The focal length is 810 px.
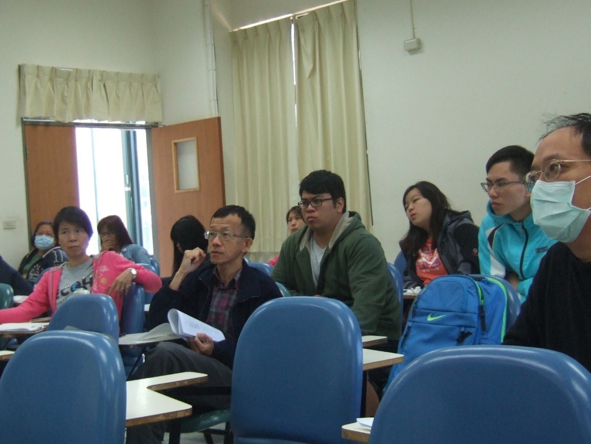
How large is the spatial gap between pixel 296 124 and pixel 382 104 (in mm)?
952

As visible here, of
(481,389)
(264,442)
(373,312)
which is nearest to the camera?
(481,389)

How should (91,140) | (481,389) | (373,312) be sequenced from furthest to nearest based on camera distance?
1. (91,140)
2. (373,312)
3. (481,389)

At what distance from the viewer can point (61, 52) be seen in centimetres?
772

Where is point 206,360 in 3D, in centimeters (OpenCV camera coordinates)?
(-33, 52, 299)

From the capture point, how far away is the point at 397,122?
22.6ft

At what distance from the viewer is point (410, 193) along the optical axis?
4828 mm

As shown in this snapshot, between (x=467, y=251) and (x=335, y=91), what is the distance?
3.19 m

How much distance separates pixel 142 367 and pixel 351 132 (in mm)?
4504

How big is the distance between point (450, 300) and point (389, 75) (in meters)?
4.46

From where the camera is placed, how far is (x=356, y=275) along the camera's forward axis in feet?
11.3

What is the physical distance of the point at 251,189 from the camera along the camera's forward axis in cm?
802

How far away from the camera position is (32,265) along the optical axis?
22.9 ft

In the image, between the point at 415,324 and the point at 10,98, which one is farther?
the point at 10,98

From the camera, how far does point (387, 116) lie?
22.9 ft

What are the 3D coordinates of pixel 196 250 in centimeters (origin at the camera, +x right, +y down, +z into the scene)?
(-45, 13, 367)

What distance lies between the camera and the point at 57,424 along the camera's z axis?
1.91 meters

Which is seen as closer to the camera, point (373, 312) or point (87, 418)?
point (87, 418)

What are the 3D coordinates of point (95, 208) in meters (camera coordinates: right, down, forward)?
(-2.49, -0.17, 9.90)

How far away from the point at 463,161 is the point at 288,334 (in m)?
4.47

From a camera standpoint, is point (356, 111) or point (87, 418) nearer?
point (87, 418)

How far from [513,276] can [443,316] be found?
67 centimetres

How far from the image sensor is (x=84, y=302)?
3192mm
